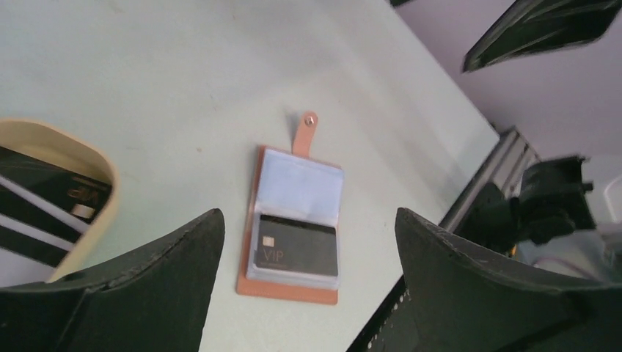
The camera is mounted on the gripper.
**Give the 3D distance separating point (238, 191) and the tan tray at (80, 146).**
13.8 cm

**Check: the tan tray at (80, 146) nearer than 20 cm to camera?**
Nope

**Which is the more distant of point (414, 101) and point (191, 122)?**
Point (414, 101)

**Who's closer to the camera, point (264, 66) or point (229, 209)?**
Point (229, 209)

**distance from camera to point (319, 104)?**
42.8 cm

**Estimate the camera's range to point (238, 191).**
32.3 cm

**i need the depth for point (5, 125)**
22.0 cm

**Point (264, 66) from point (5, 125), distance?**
26.7 cm

